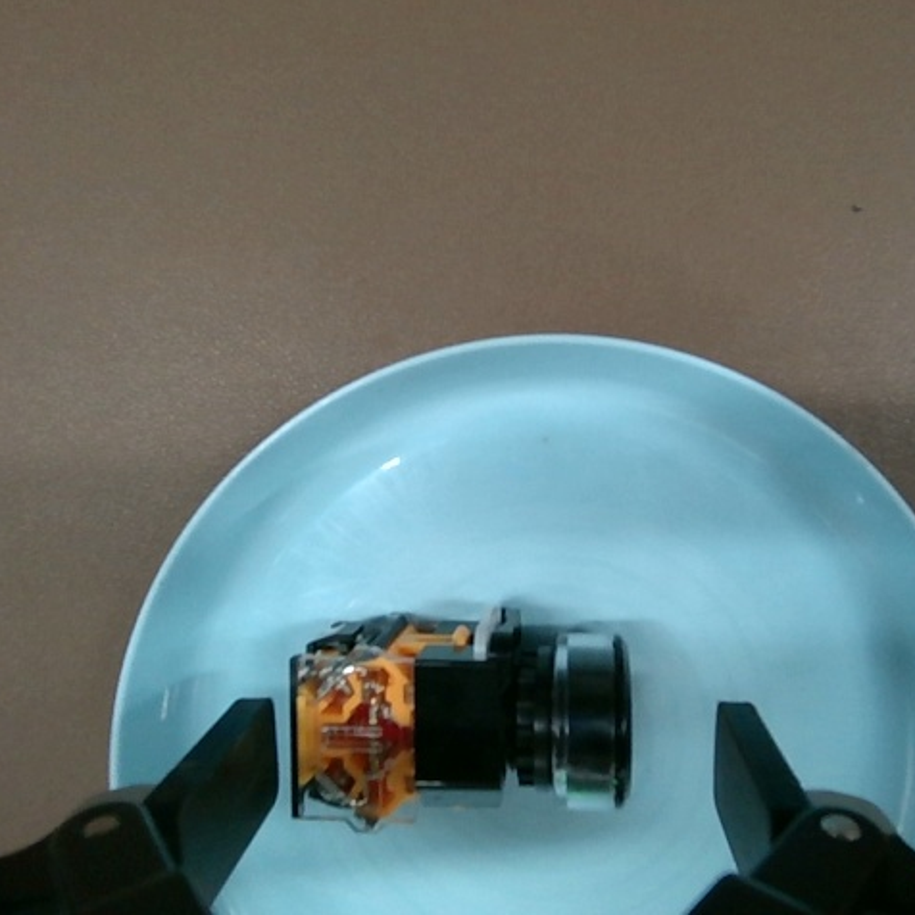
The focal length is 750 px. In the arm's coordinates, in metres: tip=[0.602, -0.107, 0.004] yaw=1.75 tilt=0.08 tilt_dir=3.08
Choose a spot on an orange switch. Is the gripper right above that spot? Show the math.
Orange switch: pixel (462, 714)
Spot straight below the gripper: (495, 743)
Gap right in the picture ≈ -0.006 m
Gap up in the picture ≈ 0.013 m
Picture right, in the arm's axes = (cos(yaw), sin(yaw)) = (cos(1.75), sin(1.75)) = (-0.178, 0.984)
Picture up, in the arm's axes = (-sin(yaw), cos(yaw)) = (-0.984, -0.178)
Move = gap right · picture right + gap up · picture up = -0.006 · (-0.178, 0.984) + 0.013 · (-0.984, -0.178) = (-0.012, -0.008) m
Target = tip + move = (0.602, -0.107) + (-0.012, -0.008) = (0.590, -0.115) m
Distance to move = √((-0.012)² + (-0.008)²) = 0.014 m
Lined up (within 0.02 m)? 0.014 < 0.02, so yes
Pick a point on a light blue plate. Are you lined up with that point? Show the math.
Light blue plate: pixel (556, 475)
Spot straight below the gripper: (495, 743)
Gap right in the picture ≈ 0.015 m
Gap up in the picture ≈ 0.059 m
Picture right, in the arm's axes = (cos(yaw), sin(yaw)) = (cos(1.75), sin(1.75)) = (-0.178, 0.984)
Picture up, in the arm's axes = (-sin(yaw), cos(yaw)) = (-0.984, -0.178)
Move = gap right · picture right + gap up · picture up = 0.015 · (-0.178, 0.984) + 0.059 · (-0.984, -0.178) = (-0.061, 0.004) m
Target = tip + move = (0.602, -0.107) + (-0.061, 0.004) = (0.541, -0.103) m
Distance to move = √((-0.061)² + 0.004²) = 0.061 m
Lined up (within 0.02 m)? 0.061 ≥ 0.02, so no
